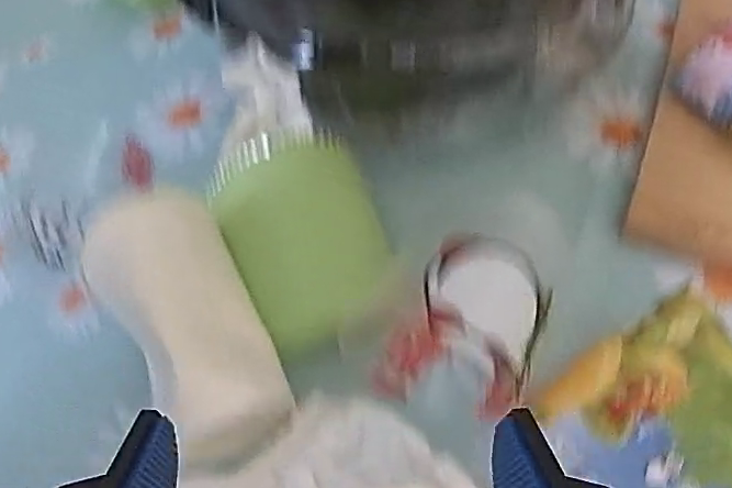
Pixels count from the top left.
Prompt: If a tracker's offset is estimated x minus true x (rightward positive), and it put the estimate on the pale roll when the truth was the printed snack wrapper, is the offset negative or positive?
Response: negative

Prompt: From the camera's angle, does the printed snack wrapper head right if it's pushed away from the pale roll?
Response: yes

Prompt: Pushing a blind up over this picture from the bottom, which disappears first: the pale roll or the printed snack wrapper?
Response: the printed snack wrapper

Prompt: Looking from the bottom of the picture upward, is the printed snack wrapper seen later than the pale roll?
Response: no

